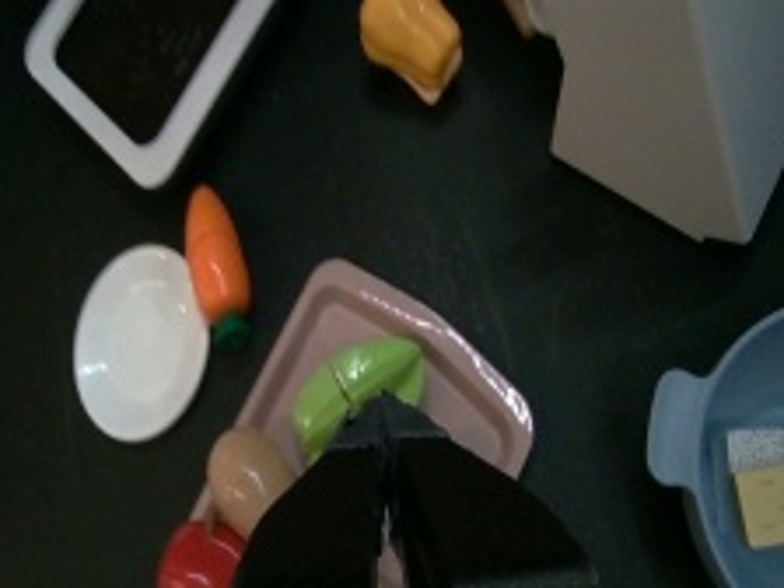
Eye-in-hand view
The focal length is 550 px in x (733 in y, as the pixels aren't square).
**Question:** Width across the carrot, please.
[A] 2.5in
[B] 0.3in
[C] 0.6in
[D] 1.2in
**Answer:** D

